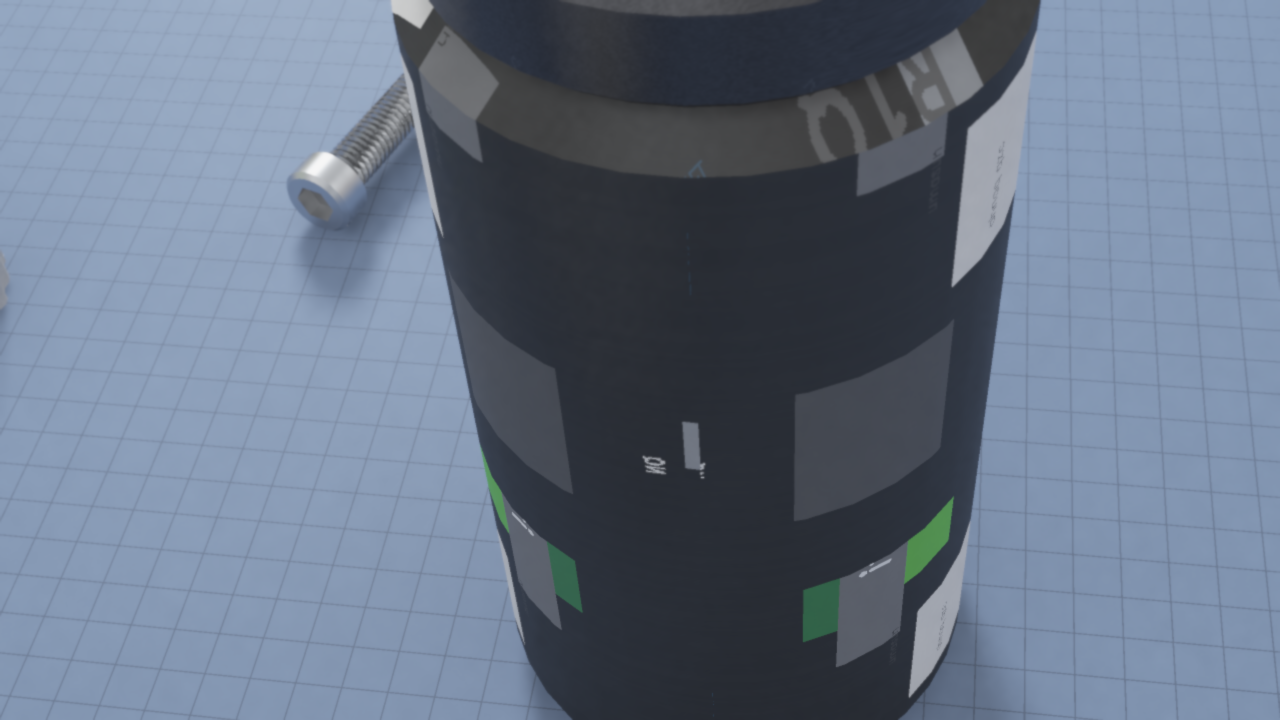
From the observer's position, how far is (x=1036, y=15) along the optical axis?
0.195m

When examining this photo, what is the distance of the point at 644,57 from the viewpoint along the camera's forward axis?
17.2 centimetres

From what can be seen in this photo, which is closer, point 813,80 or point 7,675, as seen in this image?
point 813,80

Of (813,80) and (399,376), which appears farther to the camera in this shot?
(399,376)

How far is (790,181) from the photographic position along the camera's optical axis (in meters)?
0.180

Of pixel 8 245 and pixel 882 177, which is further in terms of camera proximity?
pixel 8 245

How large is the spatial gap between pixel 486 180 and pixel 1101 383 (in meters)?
0.172

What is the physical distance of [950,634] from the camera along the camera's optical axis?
28.3cm

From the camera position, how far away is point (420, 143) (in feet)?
0.691

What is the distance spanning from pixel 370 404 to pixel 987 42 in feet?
0.585

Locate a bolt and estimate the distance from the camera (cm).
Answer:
[351,162], 36.5 cm

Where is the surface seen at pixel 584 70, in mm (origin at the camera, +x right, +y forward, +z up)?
(-6, 176, 29)

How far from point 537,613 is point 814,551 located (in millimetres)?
54

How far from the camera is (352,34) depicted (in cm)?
41.2

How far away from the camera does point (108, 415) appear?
0.338 meters

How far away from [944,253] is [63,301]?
0.220 meters

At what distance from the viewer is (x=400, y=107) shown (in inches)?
14.82

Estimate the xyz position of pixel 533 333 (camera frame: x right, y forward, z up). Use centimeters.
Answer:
(-1.3, 20.8, 0.3)
